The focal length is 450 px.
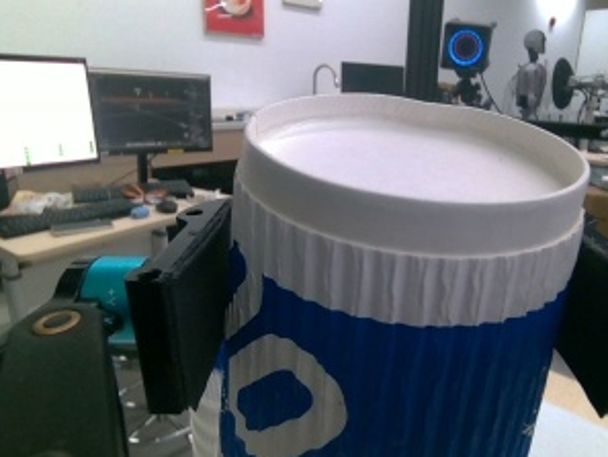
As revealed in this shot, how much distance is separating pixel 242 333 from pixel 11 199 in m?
1.823

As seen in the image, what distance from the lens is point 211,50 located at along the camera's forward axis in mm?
3171

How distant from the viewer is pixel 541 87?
12.917ft

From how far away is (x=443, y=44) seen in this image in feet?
3.976

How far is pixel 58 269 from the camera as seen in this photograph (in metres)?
1.745

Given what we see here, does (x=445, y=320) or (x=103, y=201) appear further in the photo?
(x=103, y=201)

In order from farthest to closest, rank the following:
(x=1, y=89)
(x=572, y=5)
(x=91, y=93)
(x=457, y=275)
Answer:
(x=572, y=5) > (x=91, y=93) > (x=1, y=89) > (x=457, y=275)

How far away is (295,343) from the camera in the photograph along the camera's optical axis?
7.2 cm

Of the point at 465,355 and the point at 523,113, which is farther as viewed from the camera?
the point at 523,113

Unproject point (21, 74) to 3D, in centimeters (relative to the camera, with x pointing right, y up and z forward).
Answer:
(-88.0, 48.1, 145.1)

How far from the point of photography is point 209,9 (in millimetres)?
3097

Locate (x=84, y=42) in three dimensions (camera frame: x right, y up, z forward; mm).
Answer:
(-1283, 1098, 2700)

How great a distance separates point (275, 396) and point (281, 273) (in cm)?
2.3

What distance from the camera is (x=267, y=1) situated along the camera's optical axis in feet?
10.894

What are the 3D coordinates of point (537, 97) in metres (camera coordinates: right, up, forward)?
(2.179, 1.224, 3.955)

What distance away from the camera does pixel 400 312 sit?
0.208 ft

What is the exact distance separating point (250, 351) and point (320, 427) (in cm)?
1.8

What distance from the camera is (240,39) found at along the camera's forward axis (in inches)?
128.97

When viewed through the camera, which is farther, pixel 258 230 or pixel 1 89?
pixel 1 89

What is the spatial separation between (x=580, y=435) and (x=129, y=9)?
3.118 m

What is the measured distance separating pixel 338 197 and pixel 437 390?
0.109 feet

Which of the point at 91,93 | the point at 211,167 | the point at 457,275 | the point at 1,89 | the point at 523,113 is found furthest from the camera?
the point at 523,113
